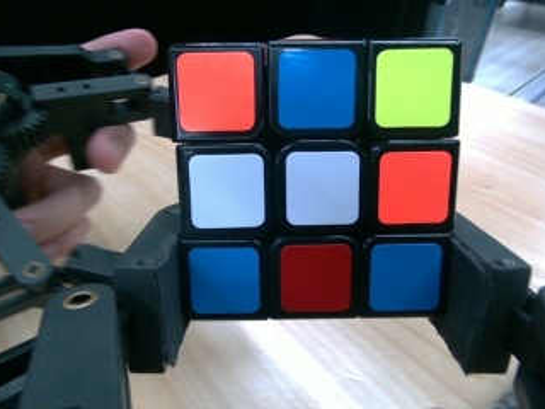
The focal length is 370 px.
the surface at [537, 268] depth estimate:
0.239 meters
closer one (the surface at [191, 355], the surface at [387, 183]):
the surface at [387, 183]
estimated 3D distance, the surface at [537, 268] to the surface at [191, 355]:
0.223 meters
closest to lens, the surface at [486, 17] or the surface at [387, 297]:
the surface at [387, 297]
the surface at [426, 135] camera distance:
0.074 meters
